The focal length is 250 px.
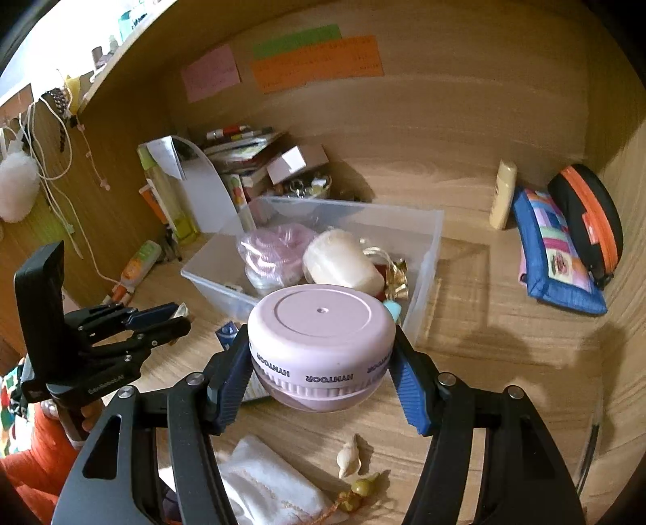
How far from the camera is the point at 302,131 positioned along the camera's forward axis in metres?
0.368

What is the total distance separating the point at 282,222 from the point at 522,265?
0.334 m

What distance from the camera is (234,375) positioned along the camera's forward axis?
79 mm

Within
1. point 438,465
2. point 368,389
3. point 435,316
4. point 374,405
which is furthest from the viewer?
point 435,316

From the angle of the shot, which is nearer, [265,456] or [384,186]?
[265,456]

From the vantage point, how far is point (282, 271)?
0.794ft

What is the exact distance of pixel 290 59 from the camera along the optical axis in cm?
27.7

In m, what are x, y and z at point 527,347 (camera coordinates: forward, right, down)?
(0.178, 0.210, 0.082)

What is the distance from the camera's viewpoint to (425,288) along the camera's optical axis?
0.171 m

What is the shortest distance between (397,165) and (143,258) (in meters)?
0.493

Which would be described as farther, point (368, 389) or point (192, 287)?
point (192, 287)

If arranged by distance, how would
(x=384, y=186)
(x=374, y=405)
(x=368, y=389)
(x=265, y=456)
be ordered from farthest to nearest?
(x=384, y=186)
(x=374, y=405)
(x=265, y=456)
(x=368, y=389)

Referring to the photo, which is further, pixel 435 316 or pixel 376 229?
pixel 376 229

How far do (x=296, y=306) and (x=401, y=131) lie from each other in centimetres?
32.4

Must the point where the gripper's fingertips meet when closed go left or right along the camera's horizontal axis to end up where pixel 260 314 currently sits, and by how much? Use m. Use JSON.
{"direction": "left", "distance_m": 0.025}

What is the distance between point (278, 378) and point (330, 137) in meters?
0.374

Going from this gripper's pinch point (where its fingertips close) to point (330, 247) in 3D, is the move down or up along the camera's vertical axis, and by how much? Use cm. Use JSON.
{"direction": "up", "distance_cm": 5.6}

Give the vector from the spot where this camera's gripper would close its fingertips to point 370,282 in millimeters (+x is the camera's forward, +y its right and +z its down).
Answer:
(92, 43, -23)

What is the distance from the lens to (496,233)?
0.970 ft

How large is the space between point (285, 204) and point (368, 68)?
23.1 centimetres

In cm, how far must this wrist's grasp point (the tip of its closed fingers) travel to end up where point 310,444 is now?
12.2

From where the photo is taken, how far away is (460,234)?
312 mm

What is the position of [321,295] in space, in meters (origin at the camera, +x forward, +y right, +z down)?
(0.111, 0.000, 0.012)

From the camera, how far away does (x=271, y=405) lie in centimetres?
20.5

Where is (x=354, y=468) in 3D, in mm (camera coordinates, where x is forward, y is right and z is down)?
(144, 25, 155)

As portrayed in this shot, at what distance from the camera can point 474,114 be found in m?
0.243

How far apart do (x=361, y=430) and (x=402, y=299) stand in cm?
13.4
